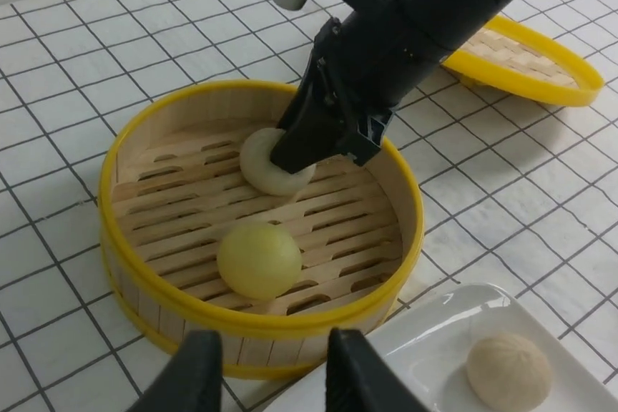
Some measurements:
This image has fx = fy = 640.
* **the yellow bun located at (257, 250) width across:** 5.4cm
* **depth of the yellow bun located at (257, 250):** 41.5cm
